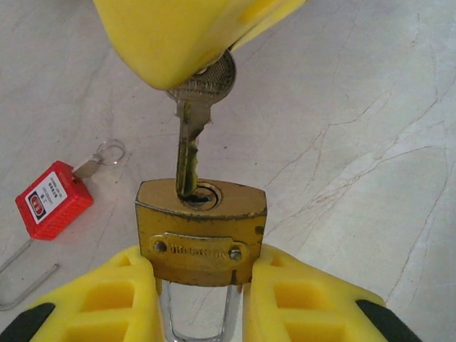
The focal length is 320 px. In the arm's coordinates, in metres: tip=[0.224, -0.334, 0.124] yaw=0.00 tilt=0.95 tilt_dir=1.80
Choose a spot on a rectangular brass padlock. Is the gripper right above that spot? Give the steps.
Rectangular brass padlock: at (206, 244)
Where the gripper would land: (203, 268)
Gap right in the image ~ 0.008 m
Gap up in the image ~ 0.002 m
Image right, in the arm's axes = (cos(yaw), sin(yaw)) = (cos(0.00), sin(0.00)) = (1.000, 0.000)
Image up, in the arm's axes = (-sin(yaw), cos(yaw)) = (0.000, 1.000)
Move = gap right * image right + gap up * image up = 0.008 * (1.000, 0.000) + 0.002 * (0.000, 1.000) = (0.008, 0.002) m
Target = tip + move = (0.224, -0.334) + (0.008, 0.002) = (0.232, -0.332) m
Length of the move = sqrt(0.008**2 + 0.002**2) = 0.008 m
Lined up (within 0.02 m)? 0.008 < 0.02, so yes
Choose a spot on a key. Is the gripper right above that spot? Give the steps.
Key: at (209, 86)
Where the gripper would land: (203, 268)
Gap right in the image ~ 0.016 m
Gap up in the image ~ 0.029 m
Image right, in the arm's axes = (cos(yaw), sin(yaw)) = (cos(0.00), sin(0.00)) = (1.000, 0.000)
Image up, in the arm's axes = (-sin(yaw), cos(yaw)) = (0.000, 1.000)
Move = gap right * image right + gap up * image up = 0.016 * (1.000, 0.000) + 0.029 * (0.000, 1.000) = (0.016, 0.029) m
Target = tip + move = (0.224, -0.334) + (0.016, 0.029) = (0.240, -0.305) m
Length of the move = sqrt(0.016**2 + 0.029**2) = 0.033 m
Lined up (within 0.02 m)? 0.033 >= 0.02, so no
